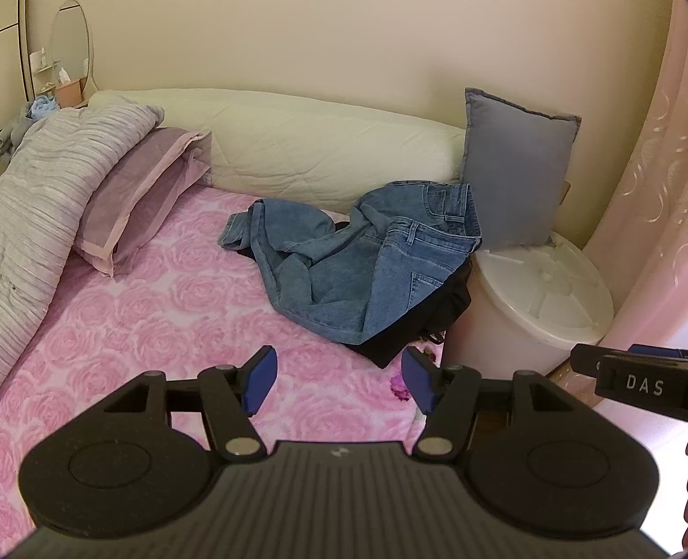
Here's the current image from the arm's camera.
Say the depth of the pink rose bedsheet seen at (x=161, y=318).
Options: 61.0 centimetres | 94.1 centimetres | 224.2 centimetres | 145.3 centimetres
61.0 centimetres
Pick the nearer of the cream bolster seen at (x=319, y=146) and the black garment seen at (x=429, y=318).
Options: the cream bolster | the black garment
the black garment
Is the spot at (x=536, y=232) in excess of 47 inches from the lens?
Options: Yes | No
No
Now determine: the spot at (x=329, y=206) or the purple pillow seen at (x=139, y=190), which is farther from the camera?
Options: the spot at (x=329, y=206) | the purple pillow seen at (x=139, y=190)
the spot at (x=329, y=206)
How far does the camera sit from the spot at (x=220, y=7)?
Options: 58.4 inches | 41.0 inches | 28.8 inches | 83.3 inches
28.8 inches
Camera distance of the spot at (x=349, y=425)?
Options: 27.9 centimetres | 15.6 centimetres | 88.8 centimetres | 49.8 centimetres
49.8 centimetres
